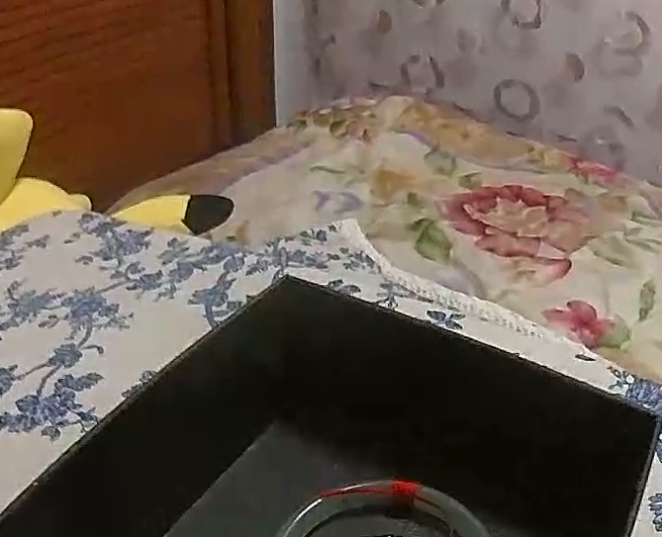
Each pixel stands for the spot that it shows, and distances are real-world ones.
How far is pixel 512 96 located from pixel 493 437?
1.926 m

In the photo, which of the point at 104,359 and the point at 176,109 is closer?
the point at 104,359

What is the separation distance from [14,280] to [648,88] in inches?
72.92

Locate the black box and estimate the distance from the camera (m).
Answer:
[335, 465], 0.204 m

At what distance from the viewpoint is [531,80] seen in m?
1.851

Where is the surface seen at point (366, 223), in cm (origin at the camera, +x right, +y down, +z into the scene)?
(5.5, -7.2, 95.6)

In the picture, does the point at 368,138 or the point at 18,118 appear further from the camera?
the point at 368,138

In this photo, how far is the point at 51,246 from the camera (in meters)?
0.366

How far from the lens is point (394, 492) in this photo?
18.2cm

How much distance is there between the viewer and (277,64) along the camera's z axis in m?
2.180

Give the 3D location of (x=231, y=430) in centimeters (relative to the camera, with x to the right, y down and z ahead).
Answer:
(-3.4, 5.3, 19.5)

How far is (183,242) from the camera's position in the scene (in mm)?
350

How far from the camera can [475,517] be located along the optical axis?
0.564ft

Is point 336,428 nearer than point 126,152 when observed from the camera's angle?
Yes

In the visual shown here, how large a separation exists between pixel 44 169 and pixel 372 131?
0.642m

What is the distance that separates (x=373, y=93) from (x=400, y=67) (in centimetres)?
14.8

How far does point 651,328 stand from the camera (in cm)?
74.2

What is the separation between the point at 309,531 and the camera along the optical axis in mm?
175
